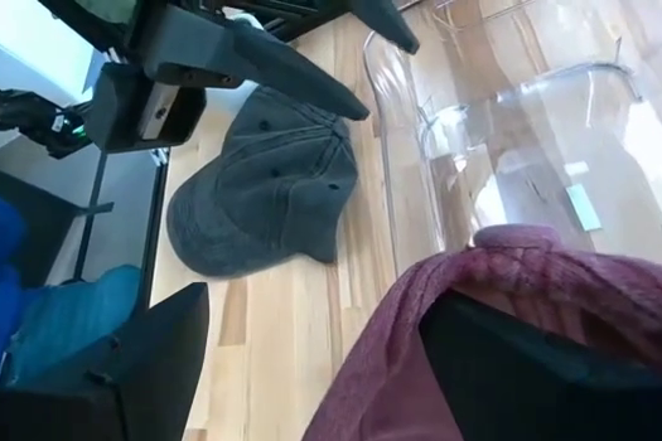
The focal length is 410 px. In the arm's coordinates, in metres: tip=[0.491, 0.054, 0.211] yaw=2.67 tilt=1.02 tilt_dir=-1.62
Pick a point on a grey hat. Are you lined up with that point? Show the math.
Grey hat: at (255, 208)
Where the gripper would land if it went straight down: (477, 394)
Gap right in the image: about -0.138 m
Gap up in the image: about 0.158 m
Image right, in the arm's axes = (cos(yaw), sin(yaw)) = (cos(2.67), sin(2.67)) = (-0.891, 0.454)
Image up, in the arm's axes = (-sin(yaw), cos(yaw)) = (-0.454, -0.891)
Move = gap right * image right + gap up * image up = -0.138 * (-0.891, 0.454) + 0.158 * (-0.454, -0.891) = (0.051, -0.203) m
New position = tip + move = (0.491, 0.054) + (0.051, -0.203) = (0.542, -0.149) m
Length of the move = sqrt(0.051^2 + (-0.203)^2) = 0.209 m
Lined up (within 0.02 m)? 0.209 >= 0.02, so no
